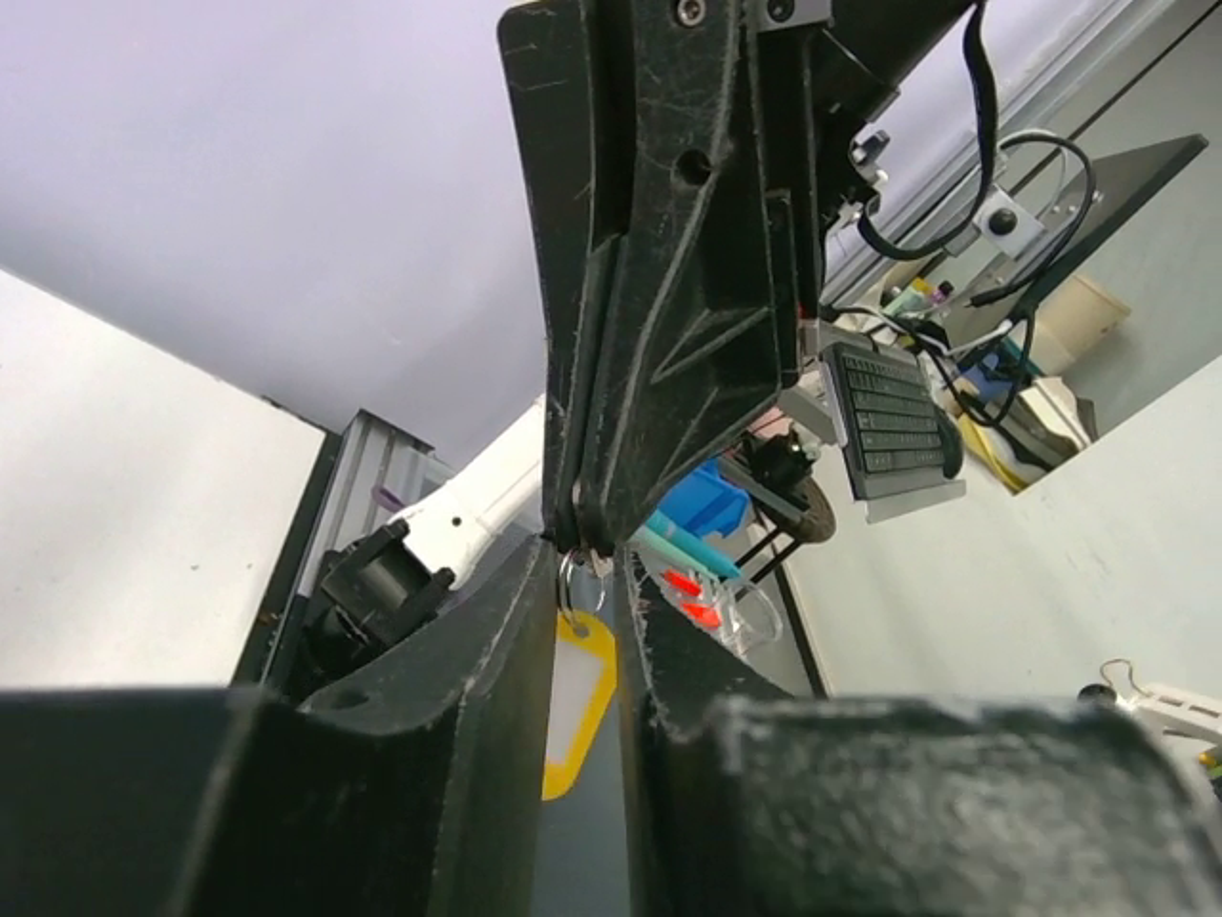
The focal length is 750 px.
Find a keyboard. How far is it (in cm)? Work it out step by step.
Pixel: (892, 444)
Endpoints: (871, 350), (905, 491)
Apparent size = √((905 − 871)² + (491 − 350)²) = 145 px
Real size ≈ 14.8 cm
Distance = focal length × real size / apparent size = 750 × 14.8 / 145 = 76.6 cm
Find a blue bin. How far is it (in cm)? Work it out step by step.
Pixel: (707, 505)
Endpoints: (683, 527), (730, 485)
Apparent size = √((730 − 683)² + (527 − 485)²) = 63 px
Real size ≈ 9.6 cm
Distance = focal length × real size / apparent size = 750 × 9.6 / 63 = 114.3 cm
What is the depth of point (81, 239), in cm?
67.0
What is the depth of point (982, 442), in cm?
261.4
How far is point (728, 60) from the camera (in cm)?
15.2
